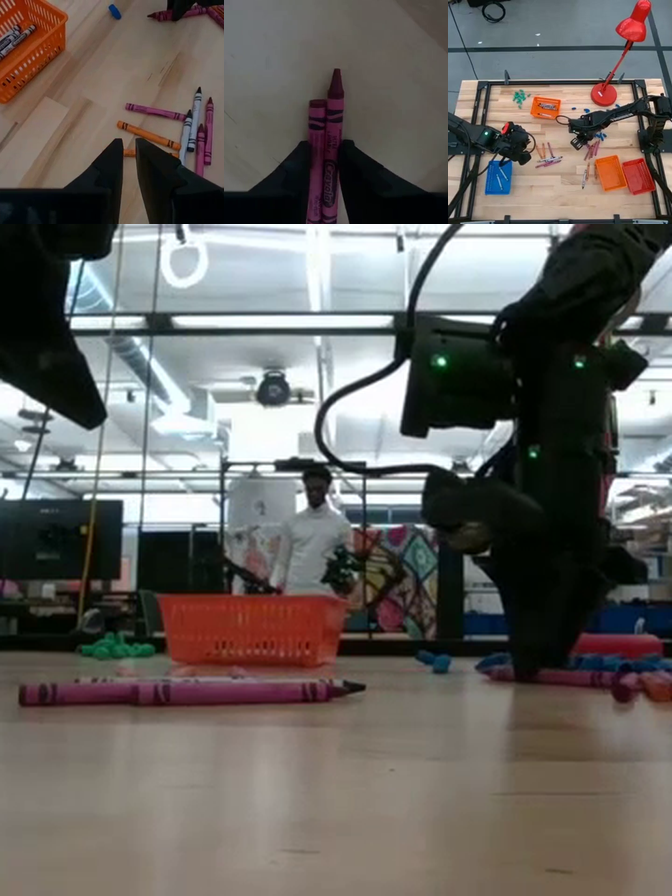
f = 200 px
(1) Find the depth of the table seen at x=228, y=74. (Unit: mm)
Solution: 95 millimeters.
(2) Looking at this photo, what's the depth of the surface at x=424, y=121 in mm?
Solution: 101 millimeters.
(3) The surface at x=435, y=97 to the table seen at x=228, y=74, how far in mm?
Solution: 98 millimeters.
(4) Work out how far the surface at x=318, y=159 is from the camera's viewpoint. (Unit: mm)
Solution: 98 millimeters.
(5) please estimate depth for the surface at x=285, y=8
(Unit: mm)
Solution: 87 millimeters.
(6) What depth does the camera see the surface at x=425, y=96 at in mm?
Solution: 98 millimeters.
